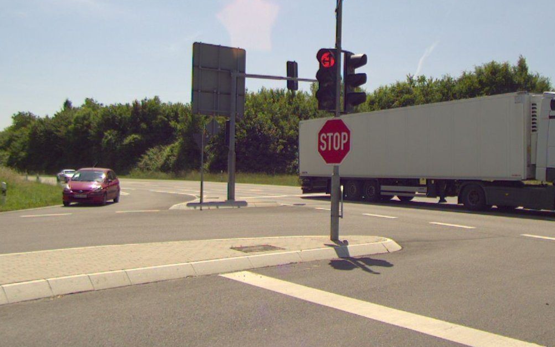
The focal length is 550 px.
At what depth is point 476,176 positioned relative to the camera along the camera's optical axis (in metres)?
20.0

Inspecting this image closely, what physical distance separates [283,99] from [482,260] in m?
57.9

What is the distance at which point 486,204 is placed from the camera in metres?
20.7

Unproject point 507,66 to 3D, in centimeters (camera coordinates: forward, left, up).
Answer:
(5751, -2424, 1087)

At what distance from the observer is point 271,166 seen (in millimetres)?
59997

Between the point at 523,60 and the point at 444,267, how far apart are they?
57048 millimetres

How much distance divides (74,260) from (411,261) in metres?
5.10

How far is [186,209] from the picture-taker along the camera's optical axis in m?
18.2

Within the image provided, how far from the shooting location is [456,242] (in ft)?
35.8

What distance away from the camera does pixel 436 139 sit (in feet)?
69.9

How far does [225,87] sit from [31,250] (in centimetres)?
1676

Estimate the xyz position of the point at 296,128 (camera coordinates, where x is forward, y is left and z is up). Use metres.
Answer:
(29.70, -1.05, 2.36)

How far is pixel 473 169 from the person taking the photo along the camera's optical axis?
1993 cm

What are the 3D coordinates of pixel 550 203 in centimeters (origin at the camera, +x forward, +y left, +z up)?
(1756, -880, -92)

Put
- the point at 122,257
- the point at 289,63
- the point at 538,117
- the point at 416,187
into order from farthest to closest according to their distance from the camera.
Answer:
the point at 289,63 → the point at 416,187 → the point at 538,117 → the point at 122,257

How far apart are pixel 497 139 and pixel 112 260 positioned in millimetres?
15344

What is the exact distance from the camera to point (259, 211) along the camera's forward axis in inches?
669

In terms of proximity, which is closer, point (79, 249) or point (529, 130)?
point (79, 249)

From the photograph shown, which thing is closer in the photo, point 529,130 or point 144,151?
point 529,130

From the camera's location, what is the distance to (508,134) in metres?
18.7

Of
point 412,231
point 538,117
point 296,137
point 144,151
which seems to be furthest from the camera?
point 144,151

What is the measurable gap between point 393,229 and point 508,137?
311 inches

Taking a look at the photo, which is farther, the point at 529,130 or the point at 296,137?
the point at 296,137
